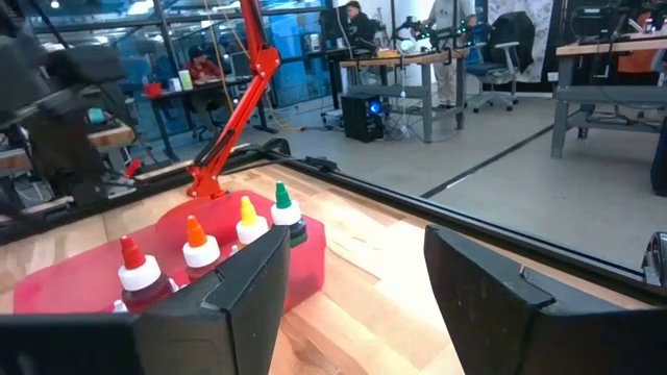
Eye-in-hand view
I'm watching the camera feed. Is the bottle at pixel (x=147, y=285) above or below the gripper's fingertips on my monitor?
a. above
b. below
b. below
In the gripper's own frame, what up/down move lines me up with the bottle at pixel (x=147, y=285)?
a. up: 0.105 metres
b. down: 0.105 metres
b. down: 0.105 metres
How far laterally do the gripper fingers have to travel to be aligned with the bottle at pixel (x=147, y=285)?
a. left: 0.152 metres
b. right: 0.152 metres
a. left: 0.152 metres
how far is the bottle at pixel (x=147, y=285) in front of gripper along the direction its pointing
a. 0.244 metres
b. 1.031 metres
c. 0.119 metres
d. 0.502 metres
c. 0.119 metres
